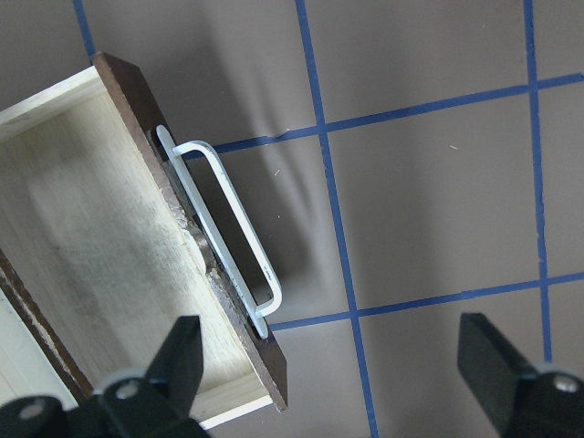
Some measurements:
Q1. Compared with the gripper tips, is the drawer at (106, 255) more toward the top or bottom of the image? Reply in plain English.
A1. The drawer at (106, 255) is closer to the top edge than the gripper tips.

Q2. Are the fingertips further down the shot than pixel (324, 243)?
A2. Yes.

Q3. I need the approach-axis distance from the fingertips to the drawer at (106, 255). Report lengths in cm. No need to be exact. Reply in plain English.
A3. Approximately 23 cm.

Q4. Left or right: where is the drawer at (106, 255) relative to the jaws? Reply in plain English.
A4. Going by the photo, left.

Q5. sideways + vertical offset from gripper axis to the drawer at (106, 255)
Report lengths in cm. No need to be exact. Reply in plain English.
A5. It's 20 cm to the left and 4 cm down in the gripper's frame.

